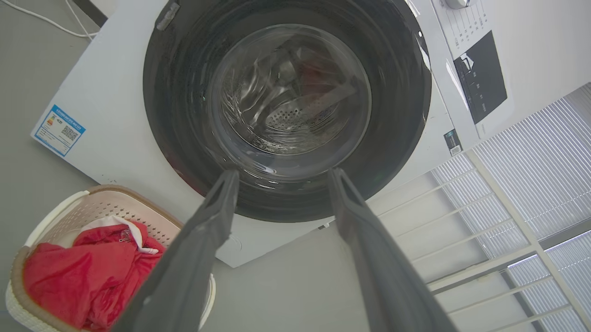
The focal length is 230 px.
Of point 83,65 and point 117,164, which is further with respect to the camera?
point 117,164

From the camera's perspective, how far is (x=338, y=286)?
1.254 metres

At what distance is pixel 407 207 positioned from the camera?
6.282 ft

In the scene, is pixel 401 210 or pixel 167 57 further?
pixel 401 210

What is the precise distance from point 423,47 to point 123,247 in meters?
0.624

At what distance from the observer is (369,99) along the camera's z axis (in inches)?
16.09

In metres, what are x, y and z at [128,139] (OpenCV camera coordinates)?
(-0.332, -0.042, 0.451)

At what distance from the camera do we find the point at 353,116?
0.445 metres

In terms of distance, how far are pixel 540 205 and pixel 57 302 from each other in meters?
2.222

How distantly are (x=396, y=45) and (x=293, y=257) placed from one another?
3.198 ft

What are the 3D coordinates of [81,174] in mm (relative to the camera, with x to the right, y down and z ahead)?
(-495, 35, 513)

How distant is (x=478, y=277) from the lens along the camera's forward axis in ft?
4.914

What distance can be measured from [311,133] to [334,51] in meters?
0.175

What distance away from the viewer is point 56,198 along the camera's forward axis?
45.1 centimetres

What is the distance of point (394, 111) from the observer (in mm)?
401

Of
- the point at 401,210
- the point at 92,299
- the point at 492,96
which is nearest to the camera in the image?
the point at 92,299

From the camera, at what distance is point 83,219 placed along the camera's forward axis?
0.426m

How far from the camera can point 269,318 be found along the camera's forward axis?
75.4cm

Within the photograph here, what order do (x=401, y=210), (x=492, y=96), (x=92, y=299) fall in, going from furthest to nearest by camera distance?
1. (x=401, y=210)
2. (x=492, y=96)
3. (x=92, y=299)

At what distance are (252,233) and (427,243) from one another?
66.82 inches

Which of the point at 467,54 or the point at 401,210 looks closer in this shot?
the point at 467,54

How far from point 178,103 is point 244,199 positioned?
23.1 cm

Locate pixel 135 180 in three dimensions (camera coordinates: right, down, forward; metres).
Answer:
(-0.356, 0.046, 0.508)
